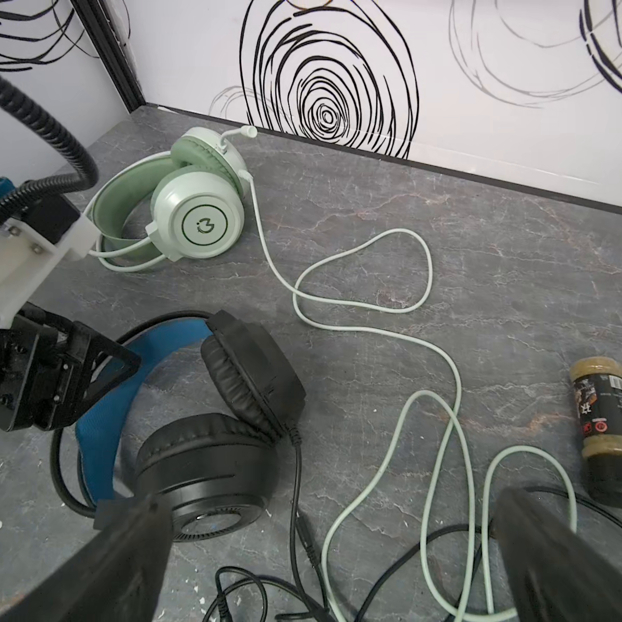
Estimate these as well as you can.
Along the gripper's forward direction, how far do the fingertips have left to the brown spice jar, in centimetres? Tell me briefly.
13.5 cm or so.
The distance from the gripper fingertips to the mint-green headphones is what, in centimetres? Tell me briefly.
Estimated at 36.2 cm.
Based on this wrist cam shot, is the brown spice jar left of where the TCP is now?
no
